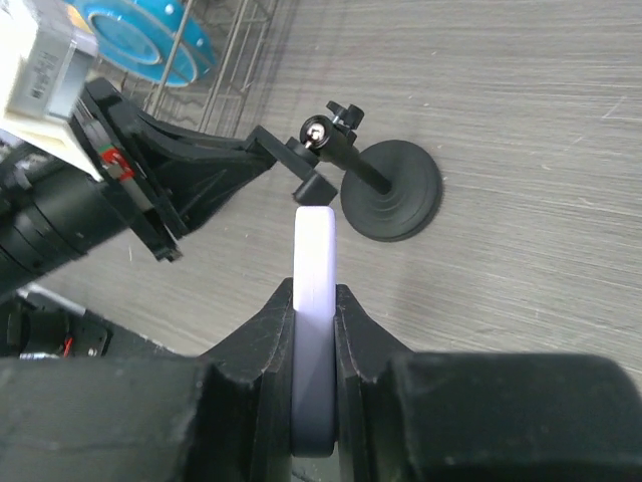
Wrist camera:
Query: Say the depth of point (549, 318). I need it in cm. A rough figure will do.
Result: 36 cm.
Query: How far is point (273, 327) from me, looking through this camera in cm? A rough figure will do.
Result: 9 cm.
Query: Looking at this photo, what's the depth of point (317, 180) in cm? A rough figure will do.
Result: 26 cm.
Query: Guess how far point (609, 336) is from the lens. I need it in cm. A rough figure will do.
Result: 34 cm.
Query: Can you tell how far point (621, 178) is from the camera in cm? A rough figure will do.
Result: 36 cm.
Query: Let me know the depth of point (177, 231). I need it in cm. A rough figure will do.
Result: 26 cm.
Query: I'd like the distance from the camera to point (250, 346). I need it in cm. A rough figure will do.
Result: 8 cm.
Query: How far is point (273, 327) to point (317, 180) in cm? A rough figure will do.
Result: 18 cm.
